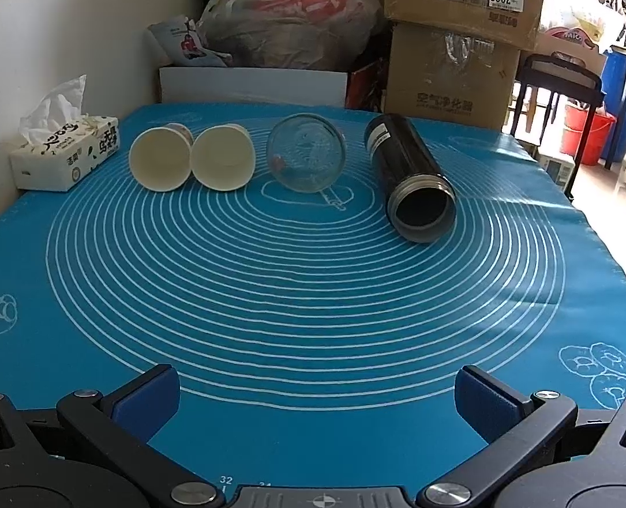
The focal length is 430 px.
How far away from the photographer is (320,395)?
242mm

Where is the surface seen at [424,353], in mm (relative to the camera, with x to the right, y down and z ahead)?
(74, 65, 273)

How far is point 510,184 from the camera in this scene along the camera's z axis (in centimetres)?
51.6

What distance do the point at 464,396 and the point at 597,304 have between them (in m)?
0.28

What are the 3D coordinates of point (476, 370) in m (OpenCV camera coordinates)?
(0.050, 0.036, 0.123)

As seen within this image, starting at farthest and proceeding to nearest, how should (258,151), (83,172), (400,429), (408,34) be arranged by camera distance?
(408,34) → (258,151) → (83,172) → (400,429)

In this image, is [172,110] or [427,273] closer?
[427,273]

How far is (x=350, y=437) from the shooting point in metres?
0.22

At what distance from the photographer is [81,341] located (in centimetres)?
26.2

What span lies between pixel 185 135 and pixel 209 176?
5.2 centimetres

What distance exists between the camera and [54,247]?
350mm

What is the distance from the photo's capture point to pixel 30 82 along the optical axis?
42.7 cm

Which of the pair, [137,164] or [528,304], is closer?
[528,304]

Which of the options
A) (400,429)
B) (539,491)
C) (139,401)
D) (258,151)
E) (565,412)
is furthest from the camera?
(258,151)

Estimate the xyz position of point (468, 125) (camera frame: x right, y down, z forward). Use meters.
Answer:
(0.278, -0.233, 0.720)

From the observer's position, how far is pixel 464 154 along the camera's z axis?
1.932 feet

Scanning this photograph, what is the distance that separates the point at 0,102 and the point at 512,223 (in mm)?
598

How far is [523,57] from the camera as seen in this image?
715 millimetres

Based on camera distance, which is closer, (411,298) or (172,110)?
(411,298)

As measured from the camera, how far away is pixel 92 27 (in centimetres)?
52.5

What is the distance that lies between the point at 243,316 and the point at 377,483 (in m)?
0.15

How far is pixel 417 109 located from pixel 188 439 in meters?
0.72

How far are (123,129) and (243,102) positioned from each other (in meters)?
0.23
